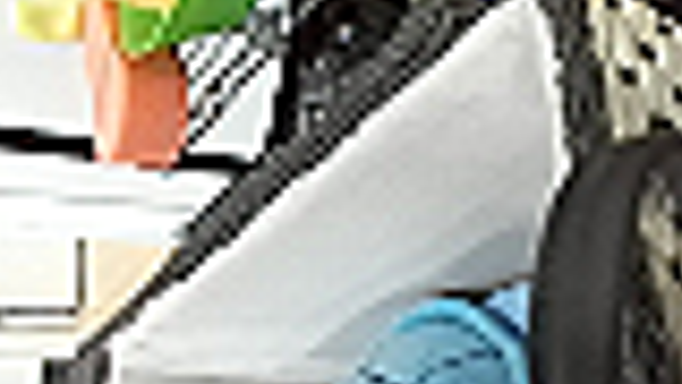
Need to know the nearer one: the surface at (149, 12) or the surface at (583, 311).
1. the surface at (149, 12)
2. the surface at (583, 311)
2
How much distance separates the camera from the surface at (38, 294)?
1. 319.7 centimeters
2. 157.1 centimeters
1
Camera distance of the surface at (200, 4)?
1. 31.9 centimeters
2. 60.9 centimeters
2
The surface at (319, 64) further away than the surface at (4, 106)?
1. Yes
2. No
2
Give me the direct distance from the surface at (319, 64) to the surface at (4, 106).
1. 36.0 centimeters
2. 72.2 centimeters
2
